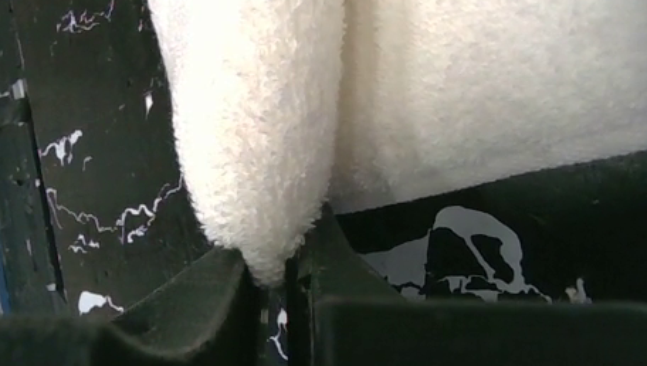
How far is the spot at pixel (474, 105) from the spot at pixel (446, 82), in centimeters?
0.6 cm

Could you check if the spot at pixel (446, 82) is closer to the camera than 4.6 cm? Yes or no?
no

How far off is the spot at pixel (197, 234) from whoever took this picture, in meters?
0.193 m

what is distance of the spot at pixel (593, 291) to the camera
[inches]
4.3 in

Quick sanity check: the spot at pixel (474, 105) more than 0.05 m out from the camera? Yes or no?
yes

